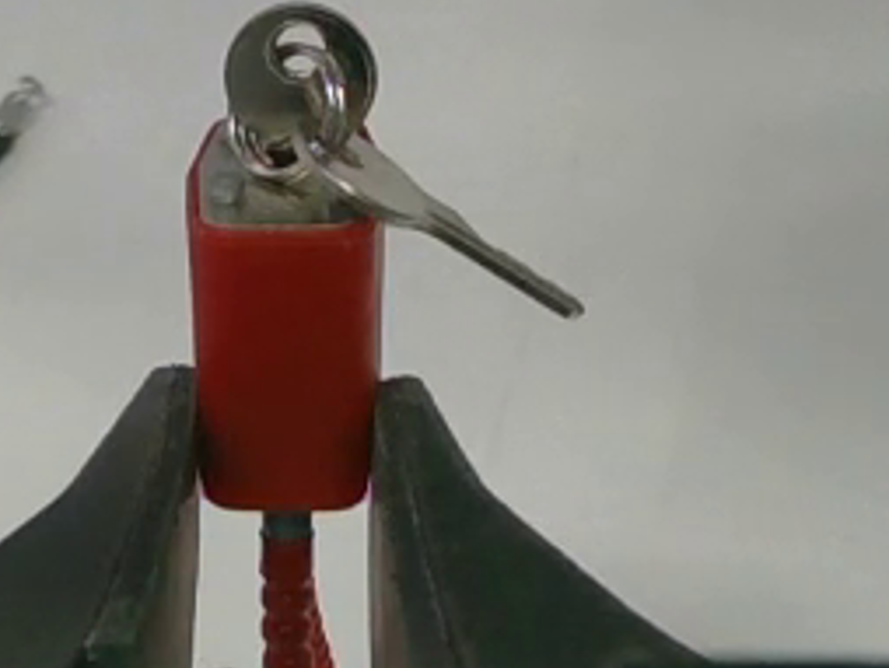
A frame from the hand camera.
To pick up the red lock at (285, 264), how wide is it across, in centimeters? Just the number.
1.7
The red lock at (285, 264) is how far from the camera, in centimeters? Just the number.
12.1
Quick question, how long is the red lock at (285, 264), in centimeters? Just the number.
3.2
